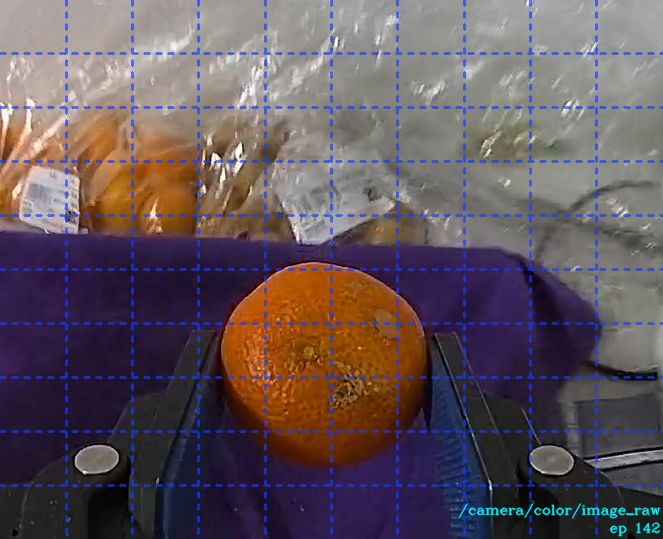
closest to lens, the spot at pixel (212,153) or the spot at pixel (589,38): The spot at pixel (589,38).
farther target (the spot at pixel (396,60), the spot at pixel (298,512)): The spot at pixel (396,60).
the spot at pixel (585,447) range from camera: 0.217 meters.
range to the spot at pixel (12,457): 0.234 meters.
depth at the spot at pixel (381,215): 0.287 meters.
